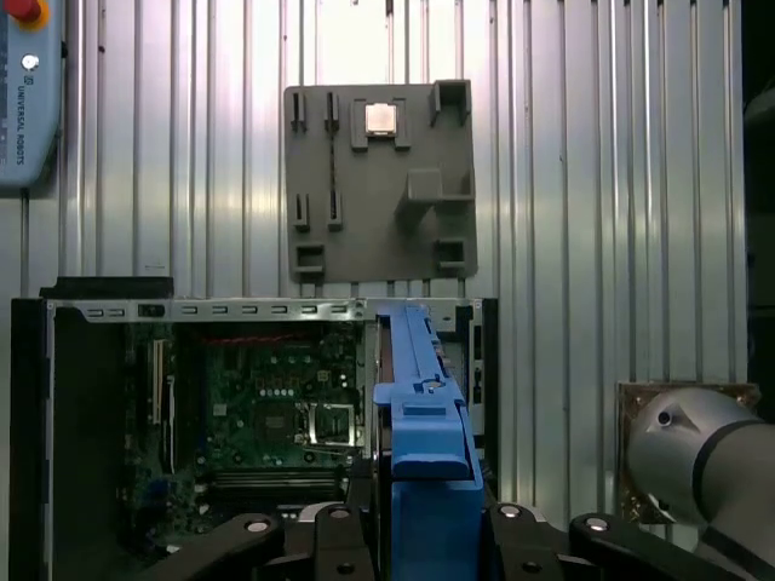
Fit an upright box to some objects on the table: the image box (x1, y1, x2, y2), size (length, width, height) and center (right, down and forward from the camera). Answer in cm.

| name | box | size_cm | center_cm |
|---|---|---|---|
| gray plastic tray | [285, 80, 477, 282] | [21.3, 20.2, 14.7] | [-0.3, -12.1, 46.6] |

